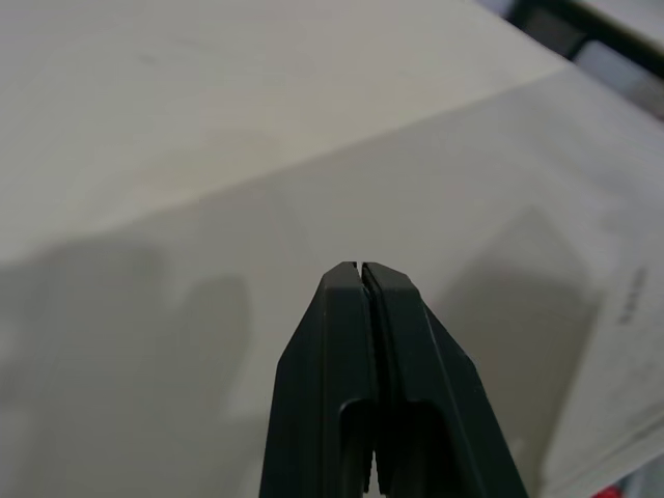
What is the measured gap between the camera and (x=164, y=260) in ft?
0.658

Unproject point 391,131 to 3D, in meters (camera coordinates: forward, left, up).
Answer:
(0.342, -0.050, 0.100)

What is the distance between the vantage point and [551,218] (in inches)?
12.70

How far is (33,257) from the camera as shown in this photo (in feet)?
0.601

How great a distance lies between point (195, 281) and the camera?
19.7cm

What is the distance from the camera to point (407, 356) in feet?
0.211

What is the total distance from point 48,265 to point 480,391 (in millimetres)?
194

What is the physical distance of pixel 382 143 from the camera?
1.073ft

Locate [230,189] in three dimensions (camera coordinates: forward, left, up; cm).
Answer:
(24.8, 6.1, 3.7)

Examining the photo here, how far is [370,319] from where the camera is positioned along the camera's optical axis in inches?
2.93

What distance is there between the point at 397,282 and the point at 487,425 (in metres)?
0.032

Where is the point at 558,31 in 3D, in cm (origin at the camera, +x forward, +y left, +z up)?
(77.6, -43.5, 42.2)

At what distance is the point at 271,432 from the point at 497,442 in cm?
3.2

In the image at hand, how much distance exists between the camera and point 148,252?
20.1cm

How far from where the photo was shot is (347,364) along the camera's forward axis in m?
0.063
